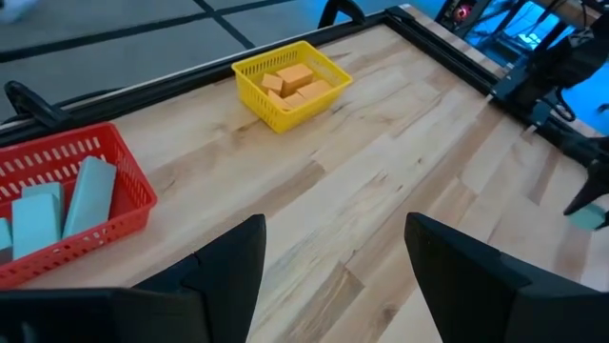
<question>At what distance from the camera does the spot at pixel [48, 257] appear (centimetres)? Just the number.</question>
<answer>25.0</answer>
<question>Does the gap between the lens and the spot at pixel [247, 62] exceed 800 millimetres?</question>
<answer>No</answer>
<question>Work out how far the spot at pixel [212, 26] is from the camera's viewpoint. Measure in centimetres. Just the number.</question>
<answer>210.2</answer>
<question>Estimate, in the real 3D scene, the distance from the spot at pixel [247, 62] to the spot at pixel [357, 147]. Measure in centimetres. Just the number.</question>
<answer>20.4</answer>
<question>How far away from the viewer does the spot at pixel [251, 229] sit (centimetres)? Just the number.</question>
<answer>9.1</answer>
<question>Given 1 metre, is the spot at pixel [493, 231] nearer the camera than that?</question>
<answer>Yes</answer>
